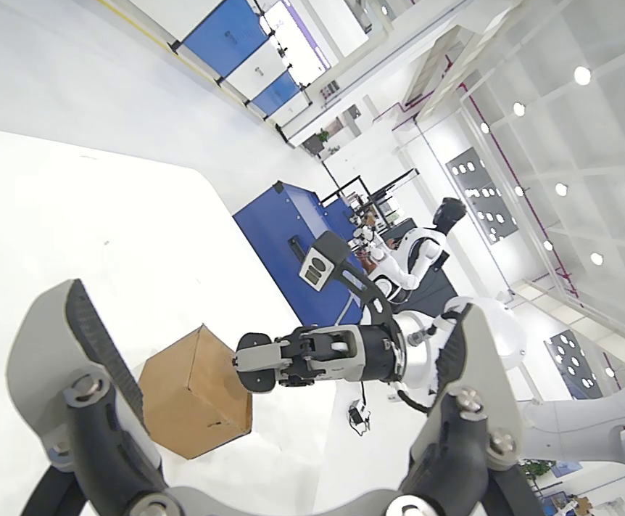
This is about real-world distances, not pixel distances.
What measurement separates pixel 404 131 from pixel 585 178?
300.7 centimetres

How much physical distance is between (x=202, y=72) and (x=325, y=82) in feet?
7.495

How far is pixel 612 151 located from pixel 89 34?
5867mm

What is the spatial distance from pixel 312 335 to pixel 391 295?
2487mm

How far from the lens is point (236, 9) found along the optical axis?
4.135 meters

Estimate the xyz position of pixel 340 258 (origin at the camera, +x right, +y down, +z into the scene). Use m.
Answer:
(0.027, 0.001, 0.349)

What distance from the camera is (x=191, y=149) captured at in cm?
288.2

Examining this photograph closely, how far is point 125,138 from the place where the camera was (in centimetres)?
201.0

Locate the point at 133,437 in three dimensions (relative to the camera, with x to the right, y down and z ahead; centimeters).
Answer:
(-3.8, 3.8, 6.7)

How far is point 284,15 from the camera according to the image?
18.603 ft

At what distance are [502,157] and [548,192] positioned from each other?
1.044m

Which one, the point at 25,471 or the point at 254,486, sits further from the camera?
the point at 254,486

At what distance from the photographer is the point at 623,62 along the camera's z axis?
12.820 ft

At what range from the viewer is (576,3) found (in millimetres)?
4044

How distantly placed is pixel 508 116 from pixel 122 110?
6.290m

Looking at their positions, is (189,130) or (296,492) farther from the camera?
(189,130)

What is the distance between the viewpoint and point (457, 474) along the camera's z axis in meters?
0.066

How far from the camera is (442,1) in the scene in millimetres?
4666

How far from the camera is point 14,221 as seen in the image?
29.8 centimetres

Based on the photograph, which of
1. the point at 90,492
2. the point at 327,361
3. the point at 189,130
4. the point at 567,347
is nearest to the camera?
the point at 90,492

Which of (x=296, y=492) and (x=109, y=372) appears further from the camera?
(x=296, y=492)

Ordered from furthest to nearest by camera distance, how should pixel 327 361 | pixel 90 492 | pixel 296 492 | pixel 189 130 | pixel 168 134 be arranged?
pixel 189 130, pixel 168 134, pixel 296 492, pixel 327 361, pixel 90 492

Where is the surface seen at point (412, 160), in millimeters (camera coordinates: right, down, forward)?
(1880, -1828, 6943)
